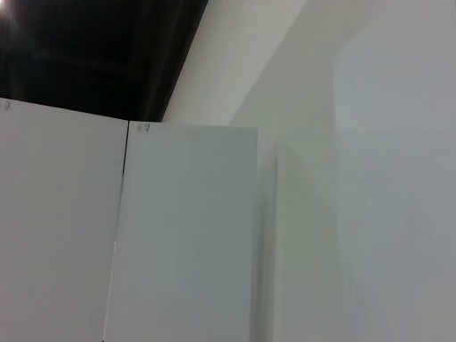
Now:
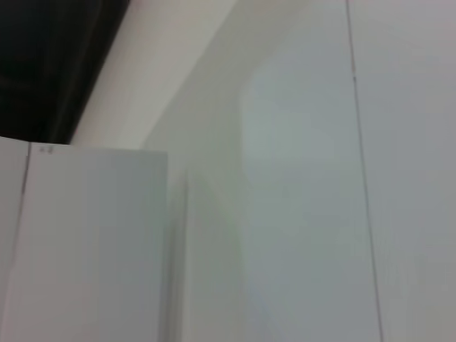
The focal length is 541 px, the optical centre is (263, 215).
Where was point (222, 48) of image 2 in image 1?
[313, 19]
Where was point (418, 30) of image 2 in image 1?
out of view
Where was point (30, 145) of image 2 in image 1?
[128, 124]
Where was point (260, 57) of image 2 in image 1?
[354, 25]
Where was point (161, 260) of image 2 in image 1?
[252, 234]
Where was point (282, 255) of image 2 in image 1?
[379, 229]
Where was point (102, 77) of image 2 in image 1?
[190, 57]
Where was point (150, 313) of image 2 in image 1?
[242, 286]
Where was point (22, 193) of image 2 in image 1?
[122, 170]
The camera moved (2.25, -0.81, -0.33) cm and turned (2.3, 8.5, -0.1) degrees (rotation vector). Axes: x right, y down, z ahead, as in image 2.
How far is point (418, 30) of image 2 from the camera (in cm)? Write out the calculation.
Match in image 1: out of view, so can't triangulate
Depth by eye: about 66.9 cm
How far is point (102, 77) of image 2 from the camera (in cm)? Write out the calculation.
Match in image 1: (190, 57)
Lens distortion: small
Without the rotation = (190, 57) rotated by (-2.3, -8.5, 0.1) degrees = (108, 76)
Shift in x = 108 - 102 = 6 px, too small to triangulate
Depth by eye: about 255.9 cm
